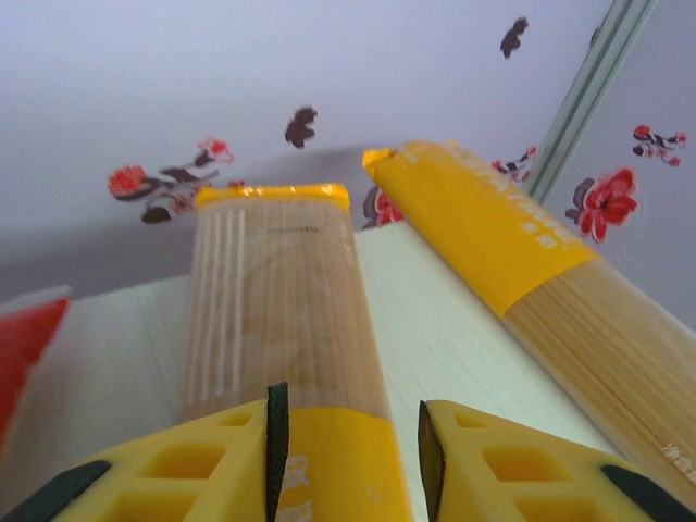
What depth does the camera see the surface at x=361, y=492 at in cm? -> 12.4cm
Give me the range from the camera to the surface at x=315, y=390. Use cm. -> 14.8cm
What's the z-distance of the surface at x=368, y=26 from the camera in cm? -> 38.1cm
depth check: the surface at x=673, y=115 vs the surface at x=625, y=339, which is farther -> the surface at x=673, y=115
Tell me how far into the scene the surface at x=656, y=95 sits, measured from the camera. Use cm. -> 53.0cm
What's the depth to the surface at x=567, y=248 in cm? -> 22.8cm
